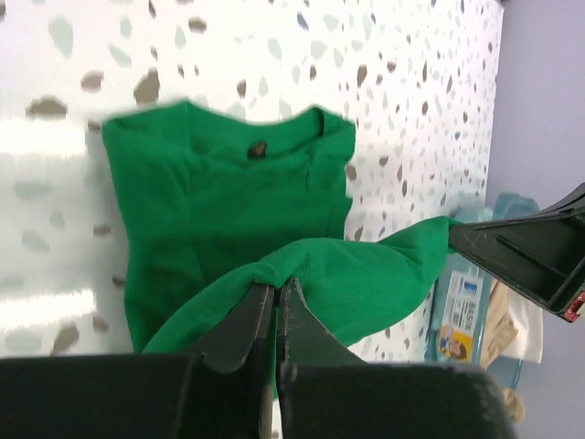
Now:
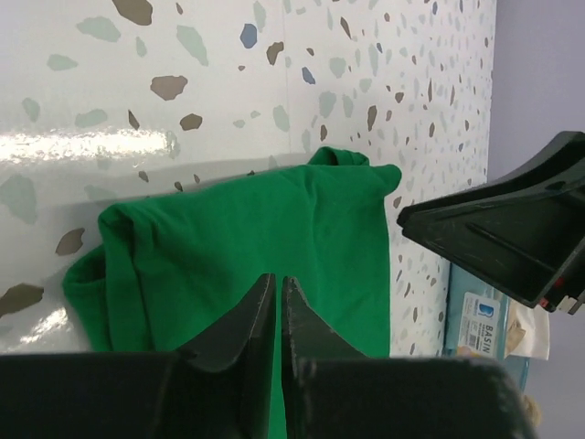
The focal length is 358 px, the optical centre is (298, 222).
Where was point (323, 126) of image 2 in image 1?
[312, 67]
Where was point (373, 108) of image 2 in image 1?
[363, 68]
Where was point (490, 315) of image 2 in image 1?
[473, 293]
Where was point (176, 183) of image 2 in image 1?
[180, 67]
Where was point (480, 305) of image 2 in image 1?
[465, 284]
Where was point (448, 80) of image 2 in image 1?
[445, 69]
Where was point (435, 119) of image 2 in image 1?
[429, 99]
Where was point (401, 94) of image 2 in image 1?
[393, 65]
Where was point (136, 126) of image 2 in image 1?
[154, 14]
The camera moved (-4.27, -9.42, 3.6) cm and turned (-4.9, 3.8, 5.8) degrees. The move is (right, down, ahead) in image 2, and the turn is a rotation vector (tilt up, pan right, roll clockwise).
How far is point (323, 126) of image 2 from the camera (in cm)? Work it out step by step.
Match in image 1: (312, 67)
Lens distortion: small
With the camera's turn undone = (312, 67) rotated by (4.9, -3.8, -5.8) degrees = (270, 30)
Disparity in y = 30 - 126 = -96 px
Pixels from centre = 30 - 222 = -192 px
Depth = (focal length × move down - pixels from centre × move ahead) / disparity = (358 × (-9.42) - (-192) × 3.6) / (-96) = (-3372.36 - (-691.2)) / (-96) = -2681.16 / (-96) = 27.9 cm
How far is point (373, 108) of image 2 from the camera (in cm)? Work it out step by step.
Match in image 1: (363, 68)
Lens distortion: small
With the camera's turn undone = (363, 68) rotated by (4.9, -3.8, -5.8) degrees = (323, 27)
Disparity in y = 27 - 108 = -81 px
Pixels from centre = 27 - 222 = -195 px
Depth = (focal length × move down - pixels from centre × move ahead) / disparity = (358 × (-9.42) - (-195) × 3.6) / (-81) = (-3372.36 - (-702)) / (-81) = -2670.36 / (-81) = 33.0 cm
